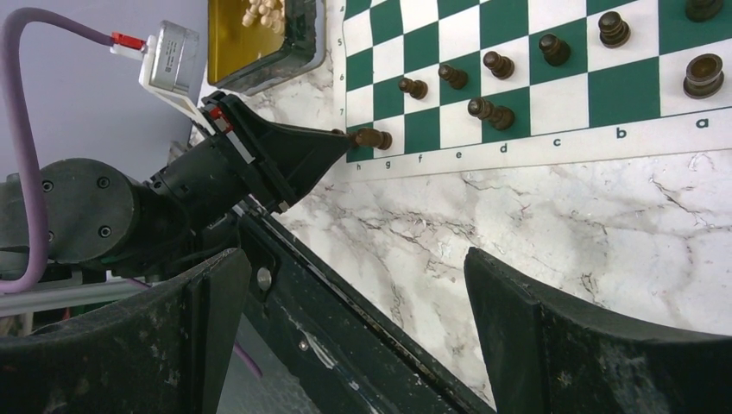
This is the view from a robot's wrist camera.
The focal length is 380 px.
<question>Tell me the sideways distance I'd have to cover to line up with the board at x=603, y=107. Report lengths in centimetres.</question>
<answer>right 15.6 centimeters</answer>
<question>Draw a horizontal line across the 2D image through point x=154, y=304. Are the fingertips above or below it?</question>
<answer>above</answer>
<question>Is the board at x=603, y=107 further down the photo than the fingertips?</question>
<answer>no</answer>
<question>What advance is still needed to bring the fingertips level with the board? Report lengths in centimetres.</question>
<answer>12.0 centimeters</answer>
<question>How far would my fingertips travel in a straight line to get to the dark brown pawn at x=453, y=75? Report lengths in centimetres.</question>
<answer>20.1 centimeters</answer>
